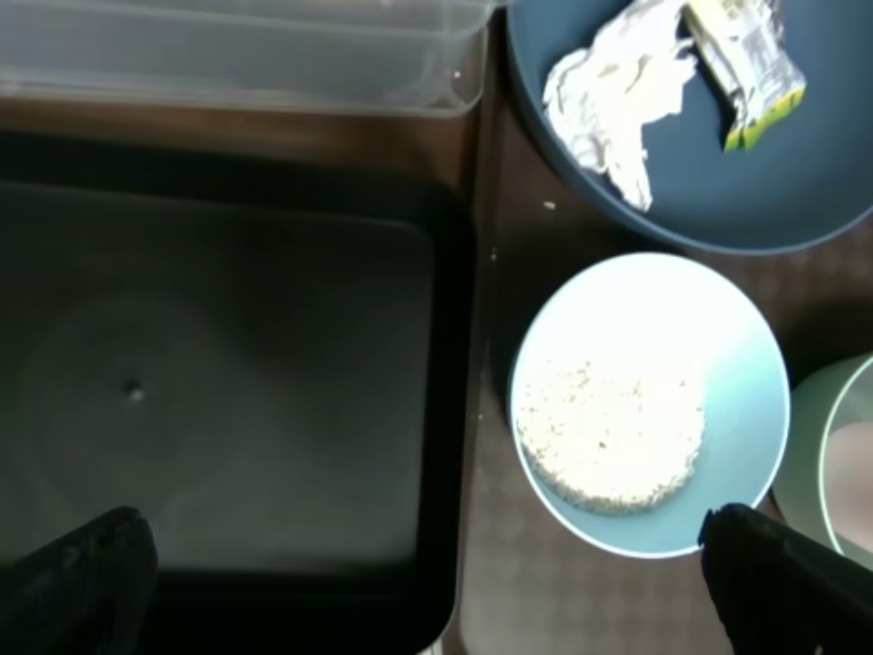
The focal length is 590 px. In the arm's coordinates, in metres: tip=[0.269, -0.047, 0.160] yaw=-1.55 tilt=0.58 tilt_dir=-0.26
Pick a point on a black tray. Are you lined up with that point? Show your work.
Black tray: at (155, 326)
Going straight down, the gripper lands at: (354, 441)
Error right in the image ≈ -0.084 m
Error up in the image ≈ 0.049 m
Image right, in the arm's axes = (cos(yaw), sin(yaw)) = (cos(-1.55), sin(-1.55)) = (0.021, -1.000)
Image up, in the arm's axes = (-sin(yaw), cos(yaw)) = (1.000, 0.021)
Move = error right × image right + error up × image up = -0.084 × (0.021, -1.000) + 0.049 × (1.000, 0.021) = (0.047, 0.085) m
Goal = tip + move = (0.269, -0.047) + (0.047, 0.085) = (0.316, 0.038) m
Length of the move = √(0.047² + 0.085²) = 0.097 m
Lined up (within 0.02 m)? 0.097 ≥ 0.02, so no
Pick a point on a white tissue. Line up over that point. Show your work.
White tissue: at (615, 82)
Going straight down, the gripper lands at: (354, 441)
Error right in the image ≈ 0.110 m
Error up in the image ≈ 0.159 m
Image right, in the arm's axes = (cos(yaw), sin(yaw)) = (cos(-1.55), sin(-1.55)) = (0.021, -1.000)
Image up, in the arm's axes = (-sin(yaw), cos(yaw)) = (1.000, 0.021)
Move = error right × image right + error up × image up = 0.110 × (0.021, -1.000) + 0.159 × (1.000, 0.021) = (0.161, -0.107) m
Goal = tip + move = (0.269, -0.047) + (0.161, -0.107) = (0.430, -0.154) m
Length of the move = √(0.161² + (-0.107)²) = 0.193 m
Lined up before the move (within 0.02 m)? 0.193 ≥ 0.02, so no
